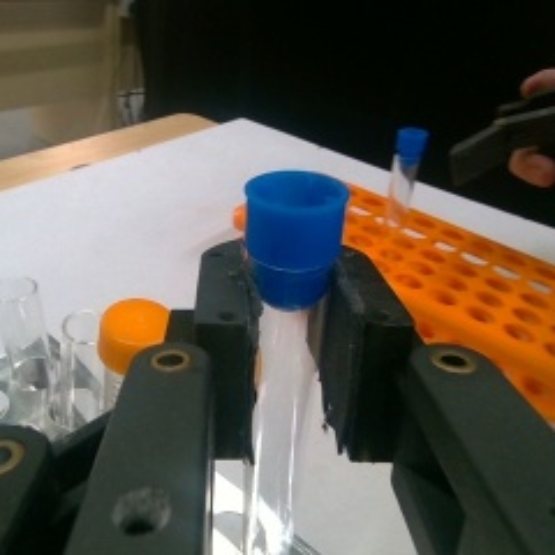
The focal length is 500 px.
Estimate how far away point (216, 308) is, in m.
0.081
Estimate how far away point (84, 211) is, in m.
0.435
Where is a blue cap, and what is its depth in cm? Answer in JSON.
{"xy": [308, 232], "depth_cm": 8.8}
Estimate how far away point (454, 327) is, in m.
0.288
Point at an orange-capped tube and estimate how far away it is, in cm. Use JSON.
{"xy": [135, 317], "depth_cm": 13.6}
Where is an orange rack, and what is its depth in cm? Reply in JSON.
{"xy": [493, 301], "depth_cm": 31.3}
